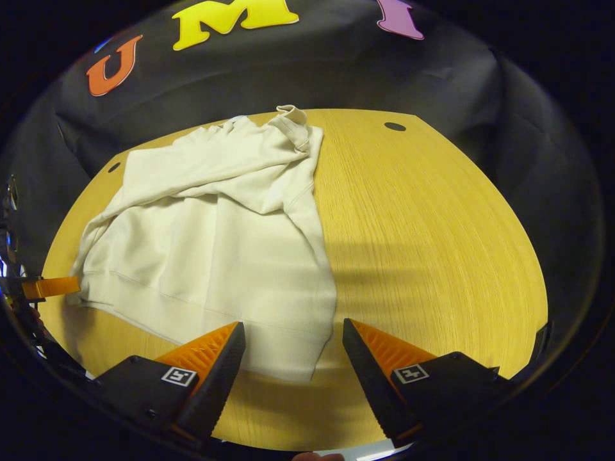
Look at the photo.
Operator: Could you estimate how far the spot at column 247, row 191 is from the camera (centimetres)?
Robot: 24.6 cm.
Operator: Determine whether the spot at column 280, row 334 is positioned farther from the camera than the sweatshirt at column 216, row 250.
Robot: no
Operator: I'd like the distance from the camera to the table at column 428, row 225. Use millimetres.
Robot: It's 216 mm away.
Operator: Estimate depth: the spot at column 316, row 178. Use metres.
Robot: 0.278 m or so.
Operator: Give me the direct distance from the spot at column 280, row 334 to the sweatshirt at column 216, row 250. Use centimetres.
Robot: Just about 11.6 cm.
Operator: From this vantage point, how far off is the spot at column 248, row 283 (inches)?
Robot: I'd say 7.1 in.
